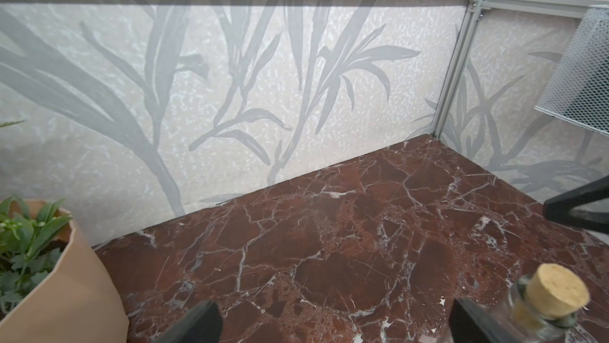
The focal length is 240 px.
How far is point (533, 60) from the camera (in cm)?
60.1
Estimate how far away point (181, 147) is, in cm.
46.3
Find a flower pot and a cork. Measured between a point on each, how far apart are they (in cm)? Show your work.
Flower pot: at (61, 335), depth ≈ 22.6 cm
Cork: at (558, 294), depth ≈ 12.4 cm
Offset across the image ≈ 38.3 cm
Depth offset = 22.6 − 12.4 = 10.2 cm
Distance = √(offset across the image² + depth offset²) = √(38.3² + 10.2²) = 39.6 cm
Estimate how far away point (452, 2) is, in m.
0.639
